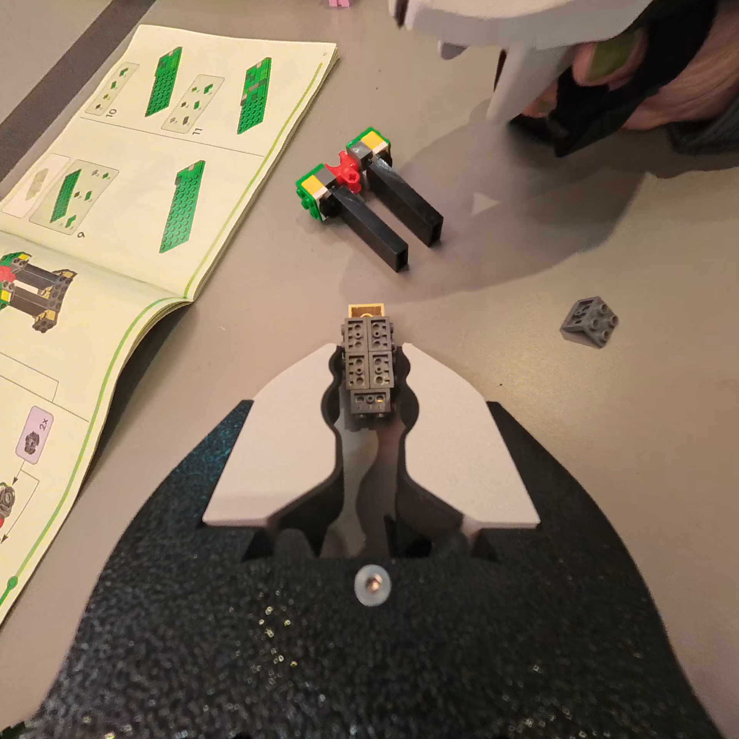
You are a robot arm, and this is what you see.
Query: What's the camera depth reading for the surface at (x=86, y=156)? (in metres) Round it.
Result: Estimated at 0.22 m.
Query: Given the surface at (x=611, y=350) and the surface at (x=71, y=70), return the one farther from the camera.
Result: The more distant is the surface at (x=71, y=70).
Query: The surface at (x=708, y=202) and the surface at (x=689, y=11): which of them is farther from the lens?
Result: The surface at (x=708, y=202), I'd say.
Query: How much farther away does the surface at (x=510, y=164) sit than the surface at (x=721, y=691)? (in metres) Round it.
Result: Estimated 0.07 m.
